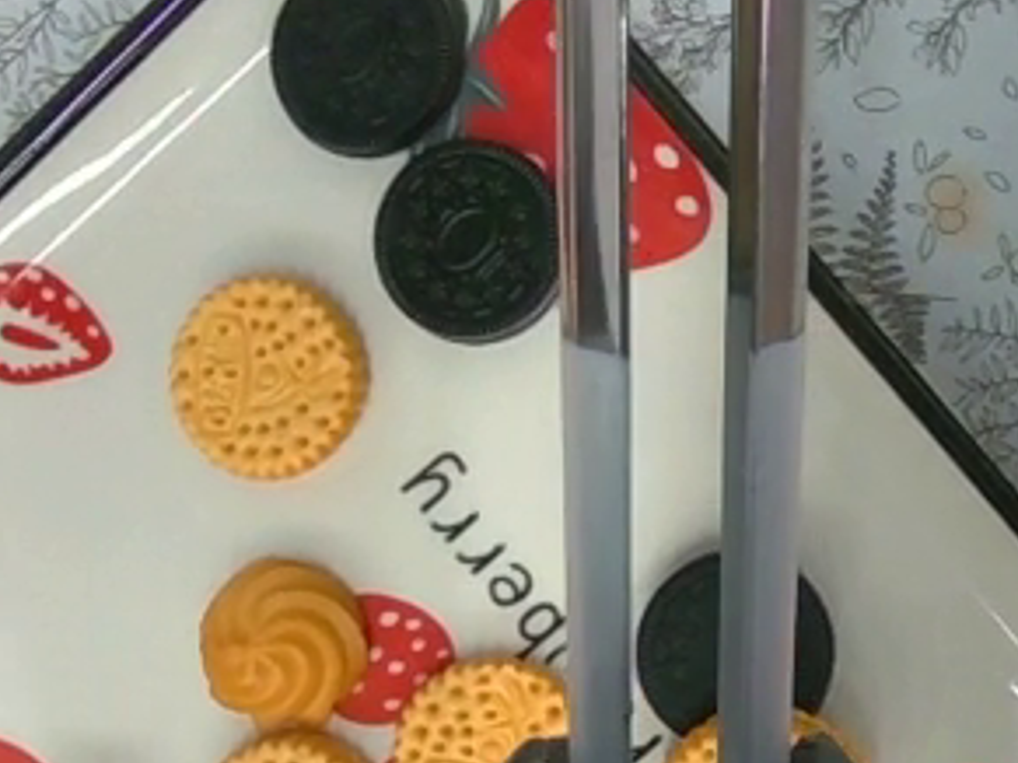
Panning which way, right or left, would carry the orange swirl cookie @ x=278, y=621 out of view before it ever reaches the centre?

right

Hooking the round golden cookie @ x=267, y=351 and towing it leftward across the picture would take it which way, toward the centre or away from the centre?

away from the centre

